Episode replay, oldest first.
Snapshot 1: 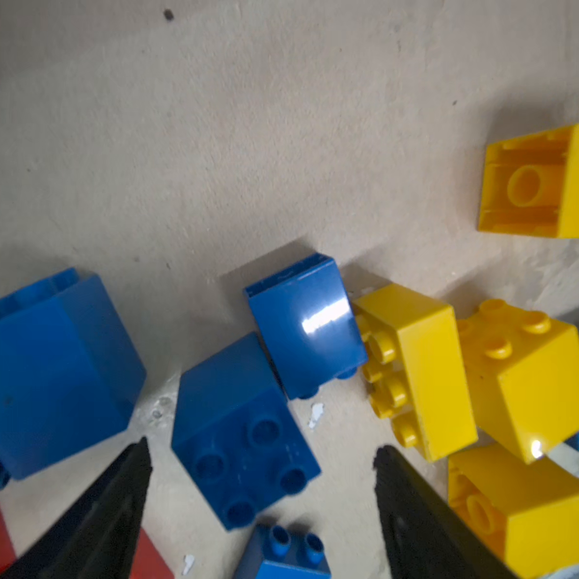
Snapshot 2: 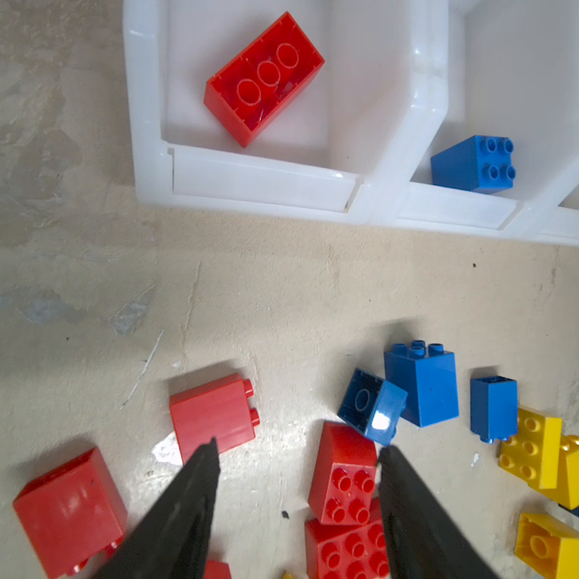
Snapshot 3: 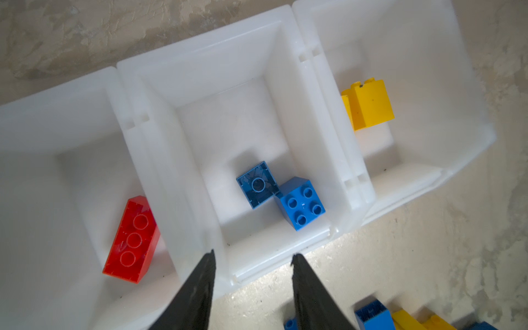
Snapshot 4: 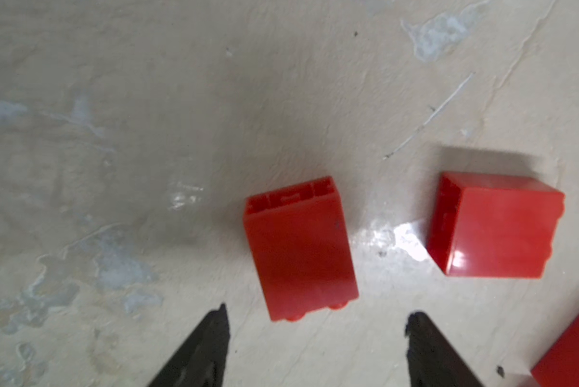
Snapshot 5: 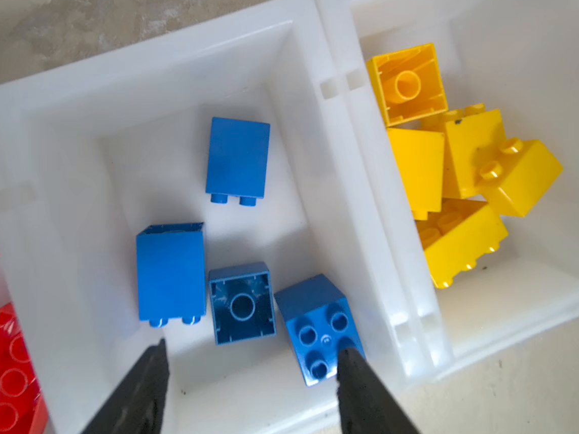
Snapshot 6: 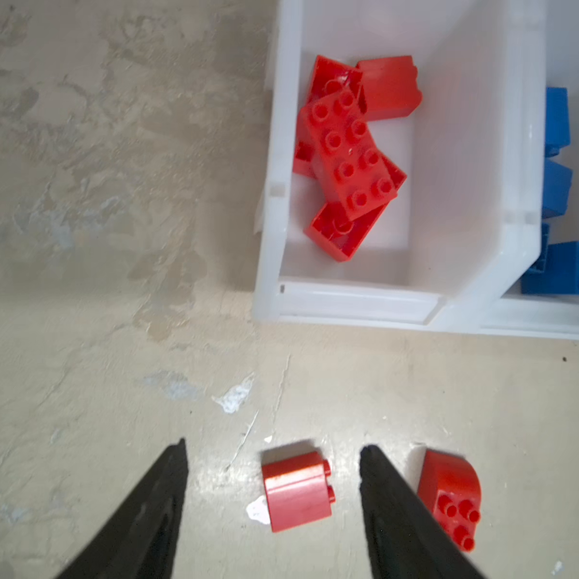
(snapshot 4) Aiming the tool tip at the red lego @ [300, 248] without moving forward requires 0.005 m to the left and 0.013 m up.
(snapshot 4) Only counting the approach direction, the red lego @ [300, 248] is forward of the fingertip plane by 0.019 m.
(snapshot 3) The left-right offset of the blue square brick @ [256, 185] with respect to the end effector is 0.003 m to the right.
